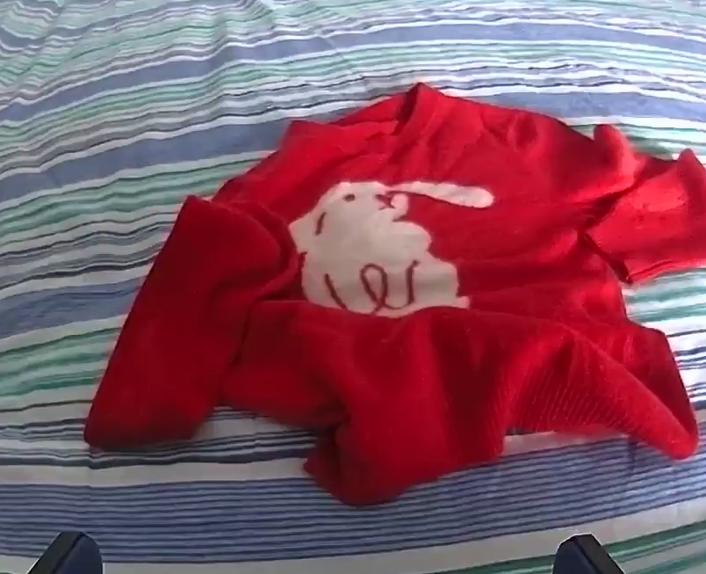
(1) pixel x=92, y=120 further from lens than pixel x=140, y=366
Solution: yes
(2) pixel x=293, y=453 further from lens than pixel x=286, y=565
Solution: yes
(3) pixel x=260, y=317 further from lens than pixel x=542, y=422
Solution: yes
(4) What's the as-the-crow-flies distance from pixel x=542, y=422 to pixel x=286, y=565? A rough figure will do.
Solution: about 17 cm
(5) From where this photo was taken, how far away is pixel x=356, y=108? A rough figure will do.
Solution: about 57 cm
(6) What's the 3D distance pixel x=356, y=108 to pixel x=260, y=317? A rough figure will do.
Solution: about 31 cm
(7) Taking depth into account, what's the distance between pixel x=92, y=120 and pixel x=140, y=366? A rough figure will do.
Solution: about 43 cm
